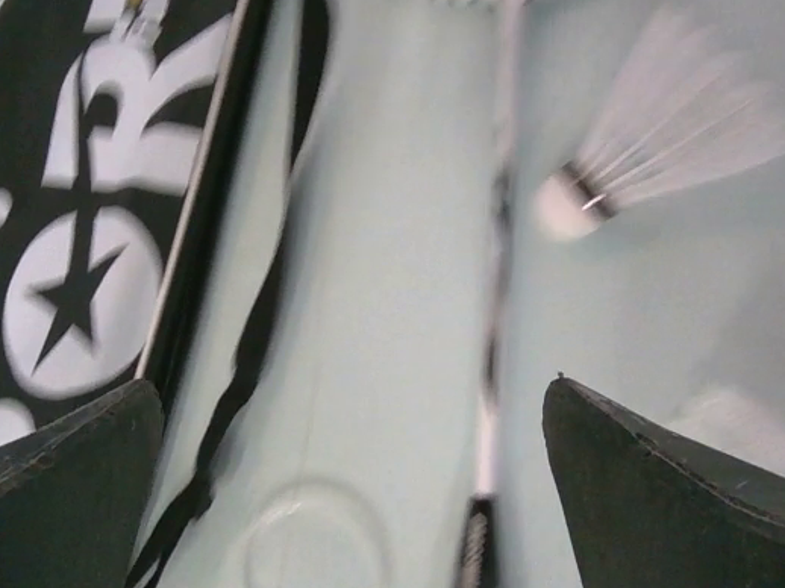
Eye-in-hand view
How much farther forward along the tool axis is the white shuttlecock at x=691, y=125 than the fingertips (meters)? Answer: About 0.104 m.
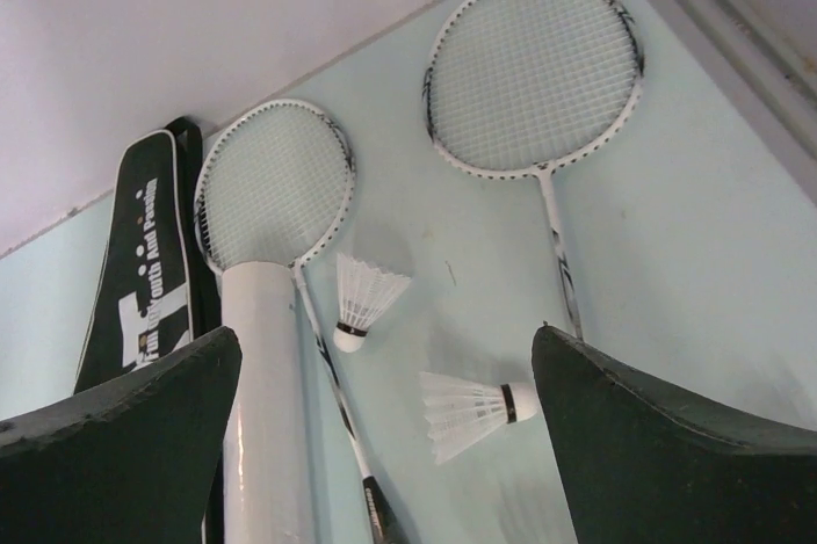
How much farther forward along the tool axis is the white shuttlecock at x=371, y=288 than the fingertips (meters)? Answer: About 0.167 m.
